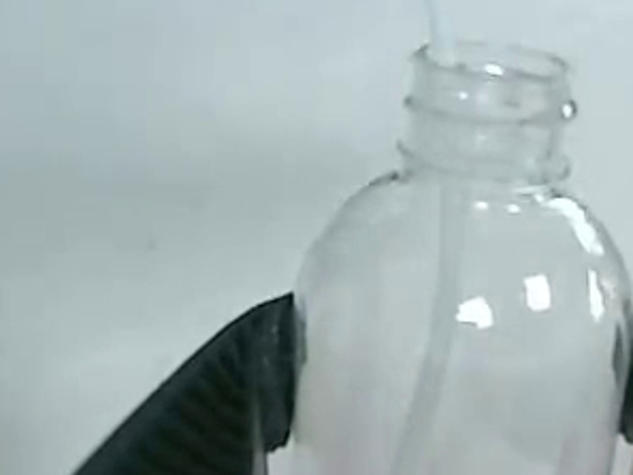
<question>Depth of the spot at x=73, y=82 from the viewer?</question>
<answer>42.2 centimeters</answer>
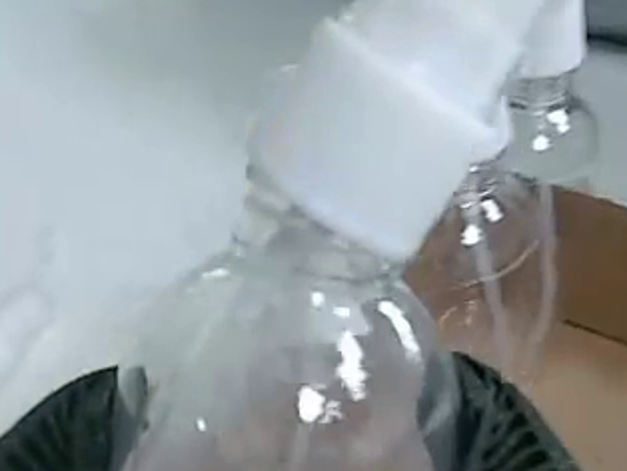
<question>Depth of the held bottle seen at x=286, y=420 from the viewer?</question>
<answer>11.0 centimeters</answer>
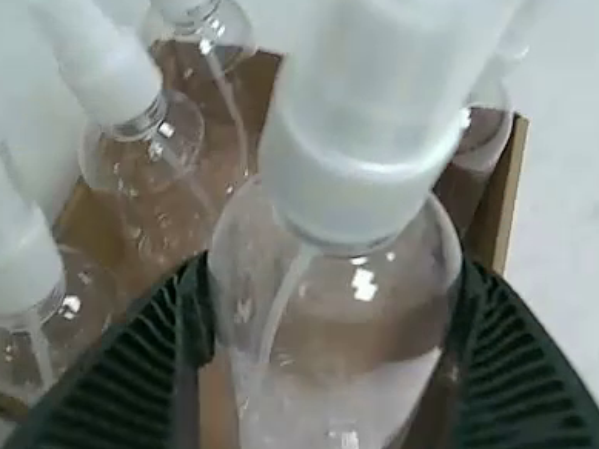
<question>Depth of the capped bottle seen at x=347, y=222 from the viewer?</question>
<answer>10.1 centimeters</answer>
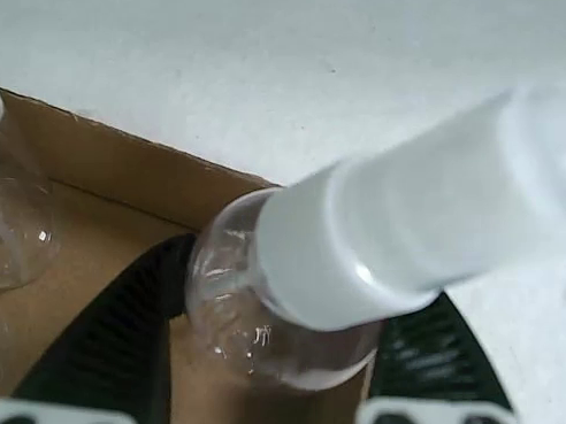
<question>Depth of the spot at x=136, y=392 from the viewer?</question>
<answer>8.8 centimeters</answer>
